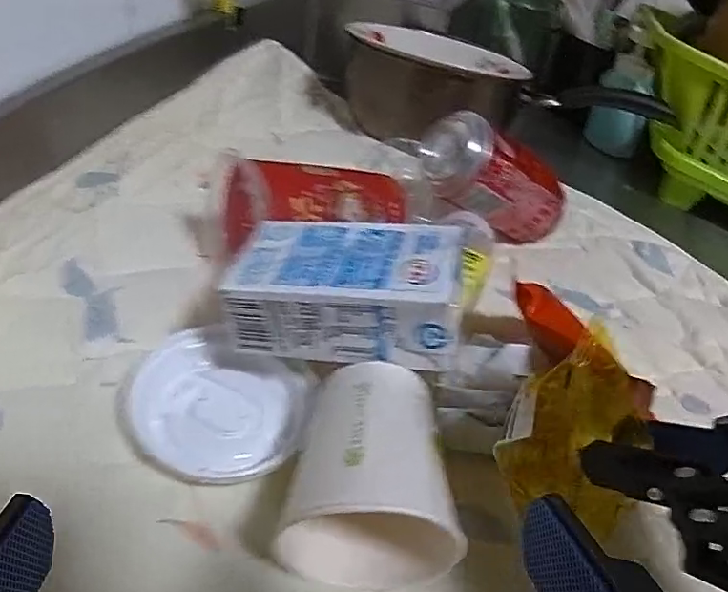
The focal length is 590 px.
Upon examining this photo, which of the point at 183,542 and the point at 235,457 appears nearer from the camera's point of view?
the point at 183,542

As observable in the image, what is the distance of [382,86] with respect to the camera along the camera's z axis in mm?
521

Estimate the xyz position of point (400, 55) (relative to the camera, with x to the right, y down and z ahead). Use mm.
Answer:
(36, -210, 487)

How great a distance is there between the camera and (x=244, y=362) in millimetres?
322

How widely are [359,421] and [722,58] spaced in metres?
0.587

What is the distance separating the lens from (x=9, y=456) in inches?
9.77

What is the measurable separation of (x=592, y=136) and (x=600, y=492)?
57.0 centimetres

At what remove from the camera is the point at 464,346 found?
307mm

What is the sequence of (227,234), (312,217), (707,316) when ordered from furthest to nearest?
(707,316), (227,234), (312,217)

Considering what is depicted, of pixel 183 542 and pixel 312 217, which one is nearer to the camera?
pixel 183 542

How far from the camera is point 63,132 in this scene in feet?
1.153

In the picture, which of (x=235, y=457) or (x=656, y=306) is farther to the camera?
(x=656, y=306)

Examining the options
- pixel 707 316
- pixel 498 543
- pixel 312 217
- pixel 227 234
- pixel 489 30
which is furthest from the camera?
pixel 489 30

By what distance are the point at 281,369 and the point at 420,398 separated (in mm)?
99

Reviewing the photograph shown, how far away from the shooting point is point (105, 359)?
1.012 feet

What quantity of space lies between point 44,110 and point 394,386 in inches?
11.16

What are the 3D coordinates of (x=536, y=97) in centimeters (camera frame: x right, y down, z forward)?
(18.0, -20.3, 56.4)

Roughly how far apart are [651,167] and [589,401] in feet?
1.823

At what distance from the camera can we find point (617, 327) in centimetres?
39.7

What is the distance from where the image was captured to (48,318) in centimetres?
32.3

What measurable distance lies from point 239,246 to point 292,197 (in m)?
0.068

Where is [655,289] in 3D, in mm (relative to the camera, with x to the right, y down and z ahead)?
(237, -8, 436)

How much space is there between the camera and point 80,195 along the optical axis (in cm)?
37.6
